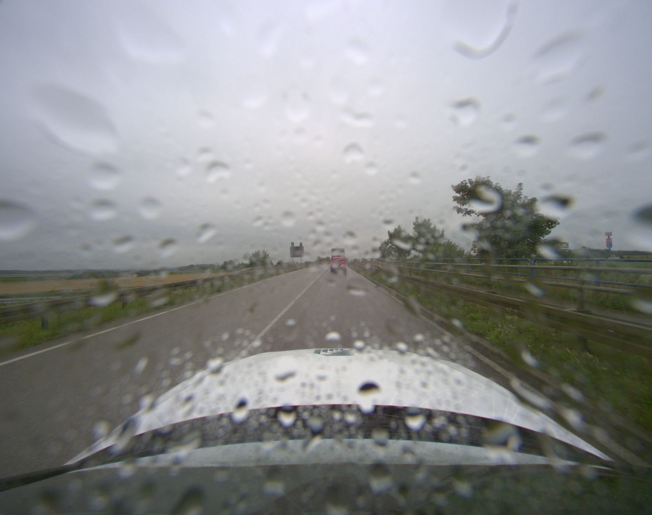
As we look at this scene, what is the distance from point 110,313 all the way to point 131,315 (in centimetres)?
46

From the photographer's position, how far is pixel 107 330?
5.36 metres

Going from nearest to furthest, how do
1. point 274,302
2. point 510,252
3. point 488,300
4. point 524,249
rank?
point 488,300
point 274,302
point 524,249
point 510,252

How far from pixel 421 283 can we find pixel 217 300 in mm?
7544

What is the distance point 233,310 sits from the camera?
735cm

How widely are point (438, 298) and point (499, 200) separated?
9.38 metres

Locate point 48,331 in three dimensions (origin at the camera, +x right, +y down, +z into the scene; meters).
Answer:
(-5.96, 1.57, 5.16)

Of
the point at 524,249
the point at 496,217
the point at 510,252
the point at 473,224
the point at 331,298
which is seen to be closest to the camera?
the point at 331,298

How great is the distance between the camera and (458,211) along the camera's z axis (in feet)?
50.4

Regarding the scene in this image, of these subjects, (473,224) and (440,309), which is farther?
(473,224)

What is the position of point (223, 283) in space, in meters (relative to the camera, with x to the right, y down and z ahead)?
(-5.92, 1.48, 13.53)

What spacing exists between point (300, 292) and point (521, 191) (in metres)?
13.2

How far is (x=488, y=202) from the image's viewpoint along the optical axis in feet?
45.1

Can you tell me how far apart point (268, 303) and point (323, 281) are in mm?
8266

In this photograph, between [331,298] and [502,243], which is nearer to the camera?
[331,298]

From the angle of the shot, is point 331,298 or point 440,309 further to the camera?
point 331,298

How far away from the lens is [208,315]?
22.1 feet

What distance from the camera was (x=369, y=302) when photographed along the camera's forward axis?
8222mm

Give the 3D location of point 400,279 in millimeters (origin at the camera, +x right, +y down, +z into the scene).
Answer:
(3430, 1101, 11919)

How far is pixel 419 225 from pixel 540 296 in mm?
20012

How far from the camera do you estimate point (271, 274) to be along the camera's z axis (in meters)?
22.0

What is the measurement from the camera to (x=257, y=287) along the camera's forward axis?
1331cm

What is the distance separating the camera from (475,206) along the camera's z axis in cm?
1427
